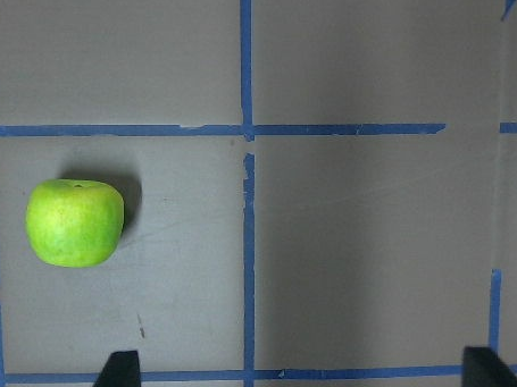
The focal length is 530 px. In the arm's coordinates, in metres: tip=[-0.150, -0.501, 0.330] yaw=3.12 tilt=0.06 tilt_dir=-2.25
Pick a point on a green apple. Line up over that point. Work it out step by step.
Green apple: at (75, 224)
Where the gripper would land: (260, 209)
Error right in the picture ≈ -0.150 m
Error up in the picture ≈ 0.002 m
Picture right, in the arm's axes = (cos(yaw), sin(yaw)) = (cos(3.12), sin(3.12)) = (-1.000, 0.022)
Picture up, in the arm's axes = (-sin(yaw), cos(yaw)) = (-0.022, -1.000)
Move = error right · picture right + error up · picture up = -0.150 · (-1.000, 0.022) + 0.002 · (-0.022, -1.000) = (0.150, -0.005) m
Goal = tip + move = (-0.150, -0.501) + (0.150, -0.005) = (0.000, -0.506) m
Length of the move = √(0.150² + (-0.005)²) = 0.150 m
Lined up before the move (within 0.02 m)? 0.150 ≥ 0.02, so no
